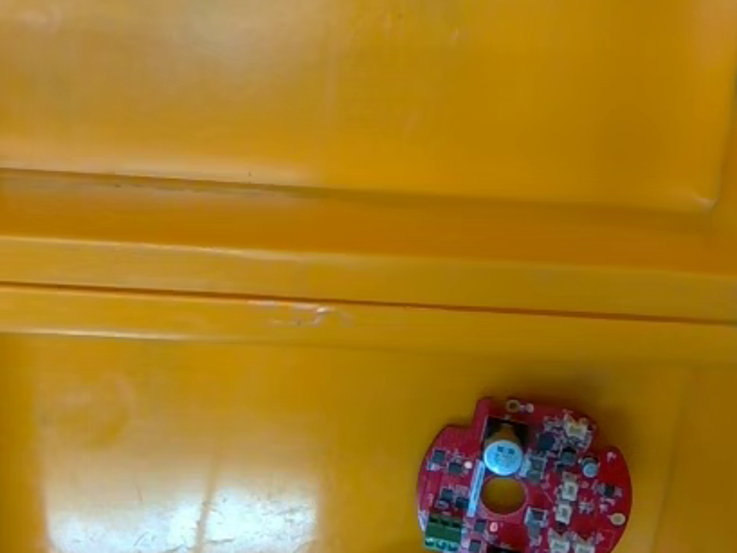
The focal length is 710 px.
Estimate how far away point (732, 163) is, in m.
0.27
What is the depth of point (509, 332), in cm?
22.0
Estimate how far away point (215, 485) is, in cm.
30.5
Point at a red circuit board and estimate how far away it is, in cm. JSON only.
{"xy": [566, 463], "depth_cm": 29.3}
